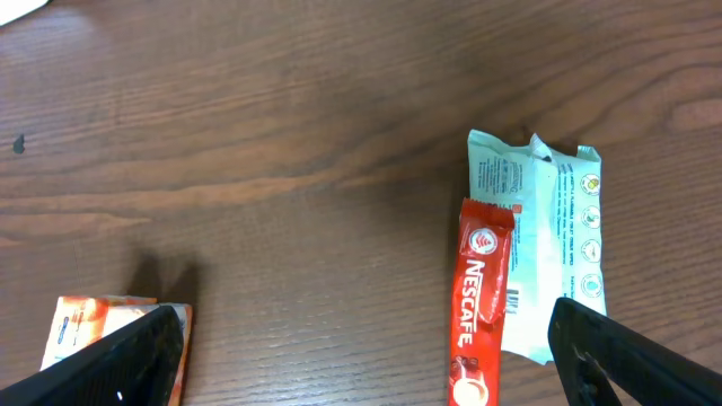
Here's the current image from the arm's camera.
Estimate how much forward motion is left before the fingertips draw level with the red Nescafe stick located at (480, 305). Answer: 8.6 cm ahead.
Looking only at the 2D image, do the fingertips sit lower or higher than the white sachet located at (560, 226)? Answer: In the 2D image, the fingertips appear lower than the white sachet located at (560, 226).
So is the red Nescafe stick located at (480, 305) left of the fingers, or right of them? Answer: I'd say right.
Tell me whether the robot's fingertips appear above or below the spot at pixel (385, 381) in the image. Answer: The robot's fingertips appear above the spot at pixel (385, 381) in the image.
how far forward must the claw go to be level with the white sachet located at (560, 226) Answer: I'd say 11.1 cm.
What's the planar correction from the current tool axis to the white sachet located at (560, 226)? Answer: The sideways and vertical offset from the gripper's axis to the white sachet located at (560, 226) is 11.4 cm to the right and 2.7 cm down.
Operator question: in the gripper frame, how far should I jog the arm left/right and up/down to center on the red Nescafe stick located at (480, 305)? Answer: It's 6.6 cm to the right and 6.3 cm down in the gripper's frame.
